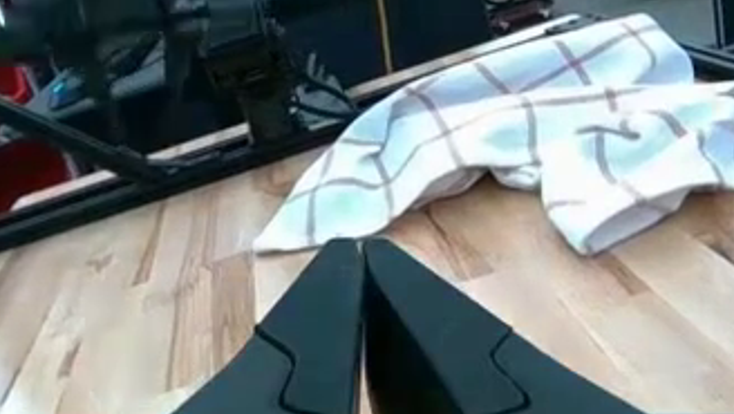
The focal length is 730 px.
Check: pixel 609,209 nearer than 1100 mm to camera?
yes
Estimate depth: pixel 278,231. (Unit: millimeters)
597 mm
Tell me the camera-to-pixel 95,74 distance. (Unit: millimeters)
491 mm
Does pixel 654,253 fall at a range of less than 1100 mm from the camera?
yes
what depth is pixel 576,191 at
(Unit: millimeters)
493 mm
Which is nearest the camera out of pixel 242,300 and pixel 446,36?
pixel 242,300
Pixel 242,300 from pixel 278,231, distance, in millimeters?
87 mm
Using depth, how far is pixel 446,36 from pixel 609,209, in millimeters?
2109 mm
